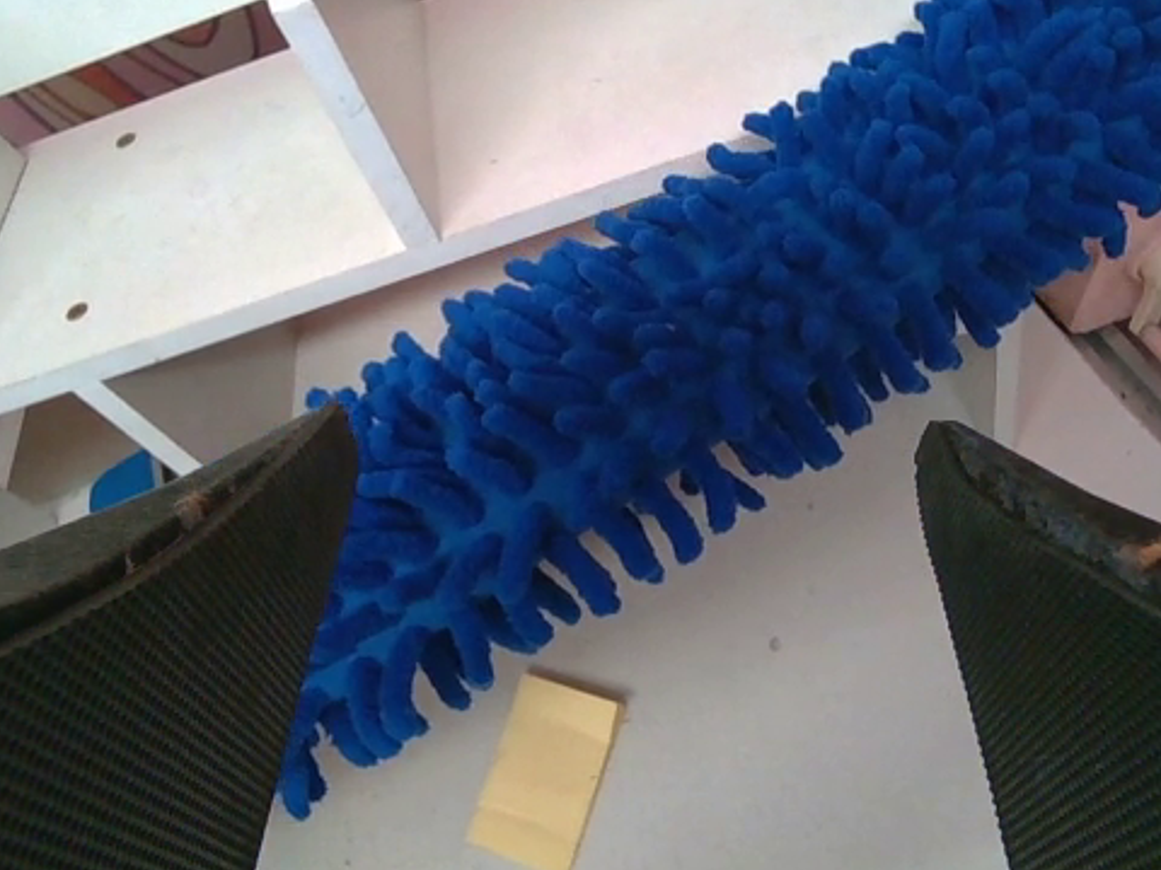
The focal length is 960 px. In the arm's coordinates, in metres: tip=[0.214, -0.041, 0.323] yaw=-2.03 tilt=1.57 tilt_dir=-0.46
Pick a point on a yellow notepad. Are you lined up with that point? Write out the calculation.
Yellow notepad: pixel (538, 796)
Going straight down, the gripper lands at: (853, 852)
Gap right in the picture: about -0.136 m
Gap up in the picture: about 0.027 m
Picture right, in the arm's axes = (cos(yaw), sin(yaw)) = (cos(-2.03), sin(-2.03)) = (-0.443, -0.896)
Picture up, in the arm's axes = (-sin(yaw), cos(yaw)) = (0.896, -0.443)
Move = gap right * picture right + gap up * picture up = -0.136 * (-0.443, -0.896) + 0.027 * (0.896, -0.443) = (0.084, 0.110) m
New position = tip + move = (0.214, -0.041) + (0.084, 0.110) = (0.298, 0.069) m
Distance to move = sqrt(0.084^2 + 0.110^2) = 0.138 m
Lined up (within 0.02 m)? 0.138 >= 0.02, so no
